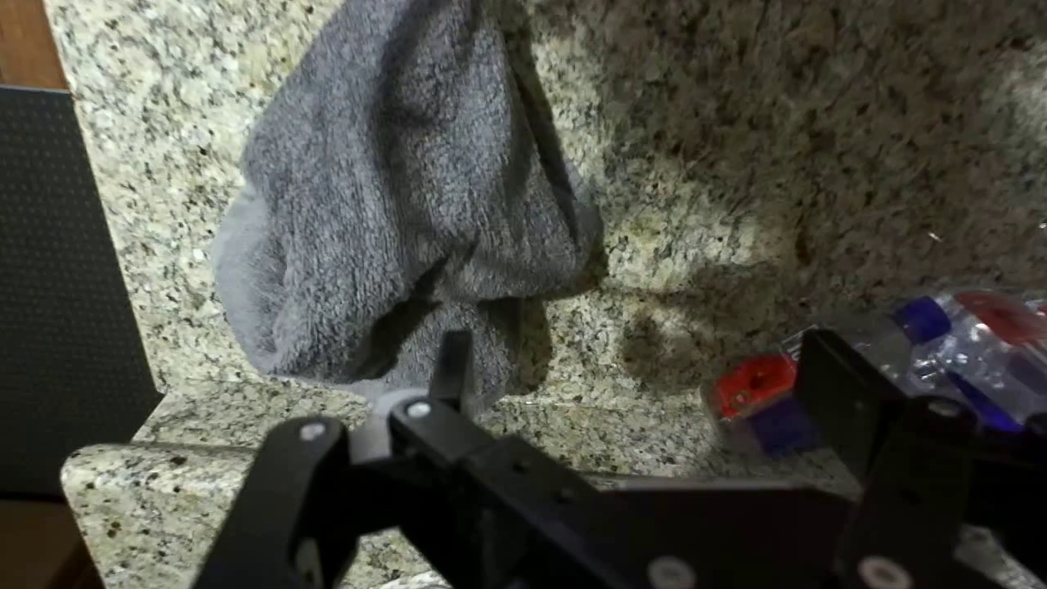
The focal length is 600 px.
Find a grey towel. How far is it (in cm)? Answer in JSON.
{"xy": [393, 204], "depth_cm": 24.6}
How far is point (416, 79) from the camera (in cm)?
26.0
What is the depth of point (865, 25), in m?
0.367
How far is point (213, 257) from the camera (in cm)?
36.0
